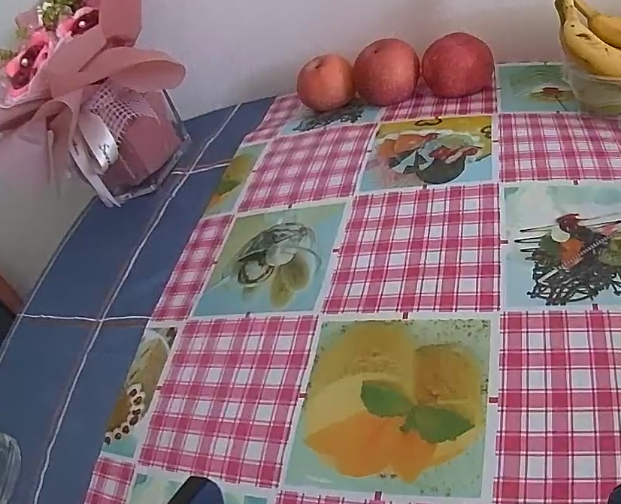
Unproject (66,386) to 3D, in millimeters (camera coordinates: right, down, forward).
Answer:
(-243, 114, 392)

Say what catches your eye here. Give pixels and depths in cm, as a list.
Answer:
- pink bouquet (88, 64): 43.3 cm

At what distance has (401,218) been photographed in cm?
36.3

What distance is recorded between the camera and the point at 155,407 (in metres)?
0.33

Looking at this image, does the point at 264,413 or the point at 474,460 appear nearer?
the point at 474,460

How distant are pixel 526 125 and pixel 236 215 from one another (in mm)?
290

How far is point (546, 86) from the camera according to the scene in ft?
1.46

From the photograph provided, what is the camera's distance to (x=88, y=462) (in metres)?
0.32

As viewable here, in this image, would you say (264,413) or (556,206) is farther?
(556,206)

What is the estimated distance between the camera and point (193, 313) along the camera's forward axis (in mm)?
380

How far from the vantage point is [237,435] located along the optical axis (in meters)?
0.28

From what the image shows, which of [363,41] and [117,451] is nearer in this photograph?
[117,451]

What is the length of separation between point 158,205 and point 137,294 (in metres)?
0.15

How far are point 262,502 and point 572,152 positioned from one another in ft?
1.17

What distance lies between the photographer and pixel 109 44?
18.09 inches

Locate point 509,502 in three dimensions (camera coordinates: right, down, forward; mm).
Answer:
(97, 124, 190)

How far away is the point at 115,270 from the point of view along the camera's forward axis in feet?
1.60

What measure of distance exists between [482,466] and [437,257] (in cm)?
15.8
